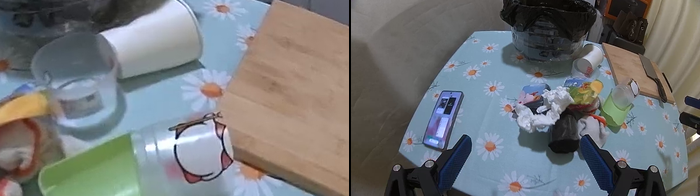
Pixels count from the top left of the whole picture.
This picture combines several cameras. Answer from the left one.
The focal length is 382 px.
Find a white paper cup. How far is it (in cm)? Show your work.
Pixel: (159, 38)
Edges: (142, 8), (163, 69)
Span in pixels = √((163 - 142)² + (69 - 8)²) = 65 px
True span ≈ 6.6 cm
Depth = focal length · true span / span in pixels = 382 · 6.6 / 65 = 38.8 cm
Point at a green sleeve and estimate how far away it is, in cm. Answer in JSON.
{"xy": [121, 183], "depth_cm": 31.1}
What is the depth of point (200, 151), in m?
0.26
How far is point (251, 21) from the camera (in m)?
0.44
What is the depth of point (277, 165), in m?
0.30
